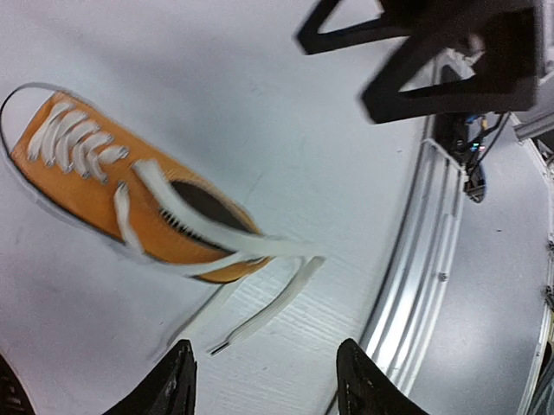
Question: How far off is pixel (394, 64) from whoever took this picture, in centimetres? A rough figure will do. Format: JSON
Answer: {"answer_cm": 8}

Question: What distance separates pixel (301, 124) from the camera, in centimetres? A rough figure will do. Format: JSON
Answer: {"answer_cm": 30}

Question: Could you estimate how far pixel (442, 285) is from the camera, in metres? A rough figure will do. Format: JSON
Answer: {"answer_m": 0.30}

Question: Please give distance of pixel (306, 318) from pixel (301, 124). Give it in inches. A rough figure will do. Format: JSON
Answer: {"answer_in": 8}

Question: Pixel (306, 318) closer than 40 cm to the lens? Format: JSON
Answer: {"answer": true}

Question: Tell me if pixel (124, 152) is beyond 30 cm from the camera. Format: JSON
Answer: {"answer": false}

